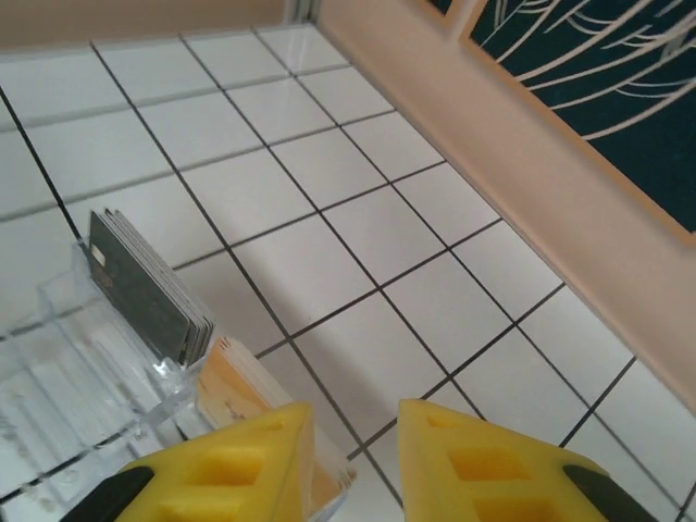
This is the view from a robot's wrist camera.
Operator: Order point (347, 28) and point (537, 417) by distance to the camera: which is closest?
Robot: Point (537, 417).
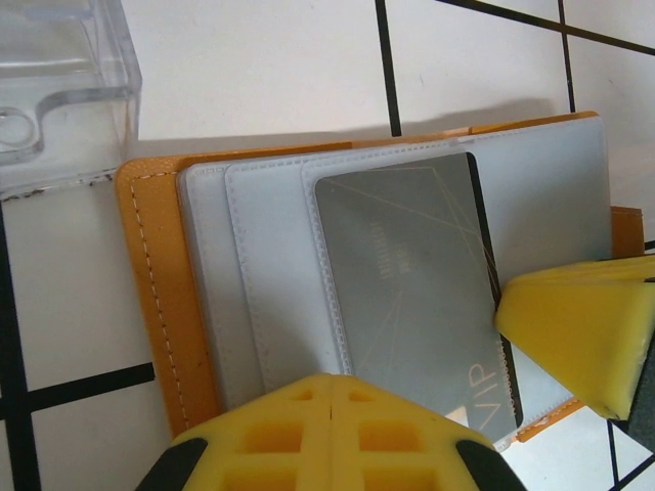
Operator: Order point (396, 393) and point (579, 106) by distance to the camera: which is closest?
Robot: Point (396, 393).
